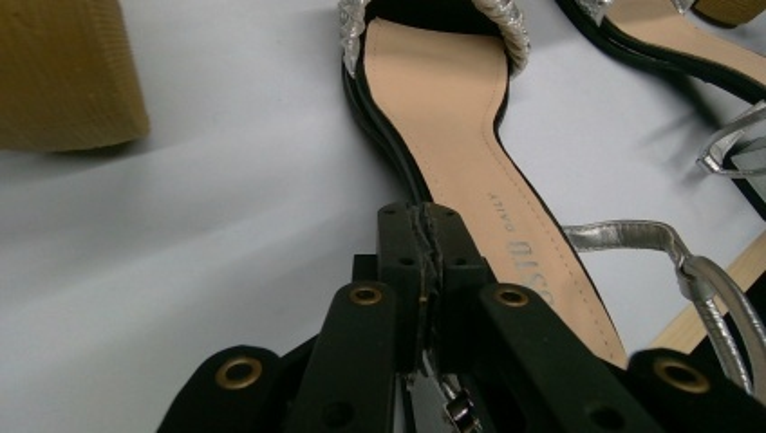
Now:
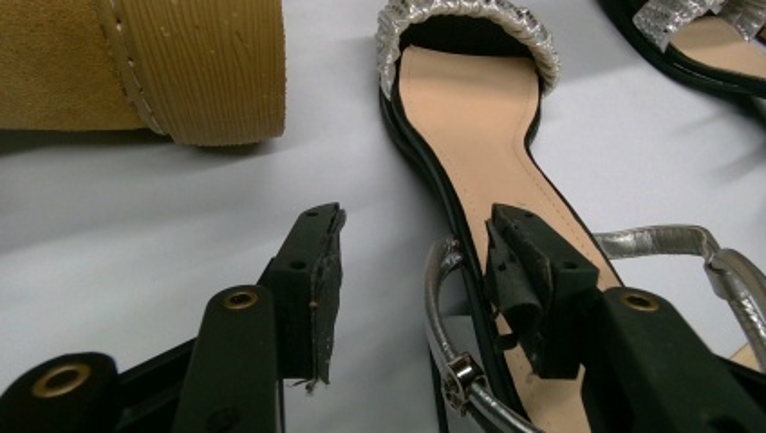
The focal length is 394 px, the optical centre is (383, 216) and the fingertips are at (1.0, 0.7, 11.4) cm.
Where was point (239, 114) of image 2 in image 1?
[60, 118]
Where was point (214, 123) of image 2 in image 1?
[28, 130]
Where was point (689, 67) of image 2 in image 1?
[623, 42]
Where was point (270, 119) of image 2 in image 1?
[112, 122]
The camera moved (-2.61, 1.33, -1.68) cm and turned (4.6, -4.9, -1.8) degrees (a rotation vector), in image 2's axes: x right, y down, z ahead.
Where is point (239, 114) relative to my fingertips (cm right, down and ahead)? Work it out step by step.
Match in image 1: (60, 118)
Lens distortion: small
Corrected for the turn = (60, 118) rotated by (-4.6, 4.9, 1.8) degrees = (120, 147)
Parallax in x = 120 - 239 = -119 px
Pixels from centre = 120 - 383 = -263 px
Depth = (focal length · move right - pixels from centre · move ahead) / parallax = (394 · (-2.61) - (-263) · (-1.68)) / (-119) = (-1028.34 - 441.84) / (-119) = -1470.18 / (-119) = 12.4 cm
Right of the camera = (x - centre x) · depth / focal length = (239 - 383) · 12.4 / 394 = -4.5 cm
Down from the camera = (y - centre y) · depth / focal length = (114 - 216) · 12.4 / 394 = -3.2 cm
Offset = (right, down, depth) - fingertips = (-4.5, -3.2, 12.4) - (1.0, 0.7, 11.4) = (-5.5, -3.9, 1.0) cm
Is that point where the fingertips would close? no
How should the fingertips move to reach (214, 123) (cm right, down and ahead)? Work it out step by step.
Match in image 1: (28, 130)
Lens distortion: small
Corrected for the turn = (28, 130) rotated by (-4.6, 4.9, 1.8) degrees = (91, 158)
Parallax in x = 91 - 214 = -123 px
Pixels from centre = 91 - 383 = -292 px
Depth = (focal length · move right - pixels from centre · move ahead) / parallax = (394 · (-2.61) - (-292) · (-1.68)) / (-123) = (-1028.34 - 490.56) / (-123) = -1518.9 / (-123) = 12.3 cm
Right of the camera = (x - centre x) · depth / focal length = (214 - 383) · 12.3 / 394 = -5.3 cm
Down from the camera = (y - centre y) · depth / focal length = (123 - 216) · 12.3 / 394 = -2.9 cm
Offset = (right, down, depth) - fingertips = (-5.3, -2.9, 12.3) - (1.0, 0.7, 11.4) = (-6.3, -3.6, 0.9) cm
Is that point where the fingertips would close? no
